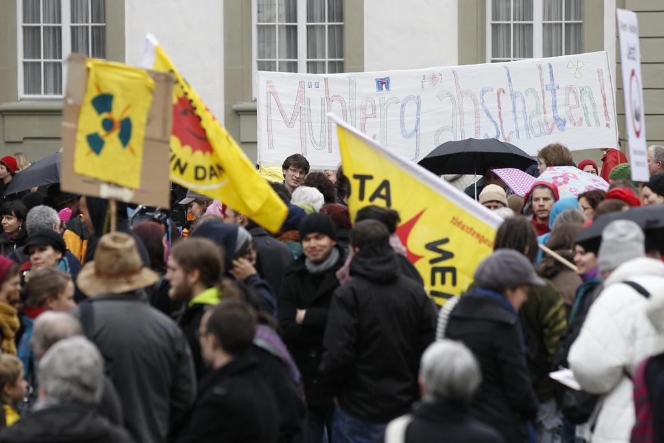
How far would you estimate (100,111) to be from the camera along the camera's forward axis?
1260 cm

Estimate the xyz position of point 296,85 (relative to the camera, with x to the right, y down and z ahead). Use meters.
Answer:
(-0.38, -1.45, 26.39)

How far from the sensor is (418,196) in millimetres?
14297

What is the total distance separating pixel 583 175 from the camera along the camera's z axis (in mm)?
19375

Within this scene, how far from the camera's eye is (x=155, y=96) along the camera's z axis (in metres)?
13.0

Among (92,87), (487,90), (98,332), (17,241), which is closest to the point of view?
(98,332)

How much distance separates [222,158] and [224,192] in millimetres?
208

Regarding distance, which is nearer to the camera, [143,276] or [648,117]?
[143,276]

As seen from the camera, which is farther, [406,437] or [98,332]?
[98,332]

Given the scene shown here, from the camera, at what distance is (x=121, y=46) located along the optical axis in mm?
34344

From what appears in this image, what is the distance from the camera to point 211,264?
1154cm

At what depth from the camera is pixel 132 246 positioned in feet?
36.7

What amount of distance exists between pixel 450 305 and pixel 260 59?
23.2 metres

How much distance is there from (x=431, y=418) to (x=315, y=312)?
558cm

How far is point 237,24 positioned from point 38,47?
10.3 ft

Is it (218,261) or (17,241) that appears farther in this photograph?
(17,241)

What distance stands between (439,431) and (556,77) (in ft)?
58.1

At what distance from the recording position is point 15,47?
3528 centimetres

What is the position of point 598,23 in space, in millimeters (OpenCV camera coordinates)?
(3682, -2735, 34187)

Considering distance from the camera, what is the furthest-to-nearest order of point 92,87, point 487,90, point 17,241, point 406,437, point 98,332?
point 487,90, point 17,241, point 92,87, point 98,332, point 406,437

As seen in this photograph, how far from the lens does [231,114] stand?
3419 cm

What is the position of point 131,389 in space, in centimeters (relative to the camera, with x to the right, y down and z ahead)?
(-86, 72, 1062)

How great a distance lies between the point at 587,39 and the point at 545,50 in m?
0.89
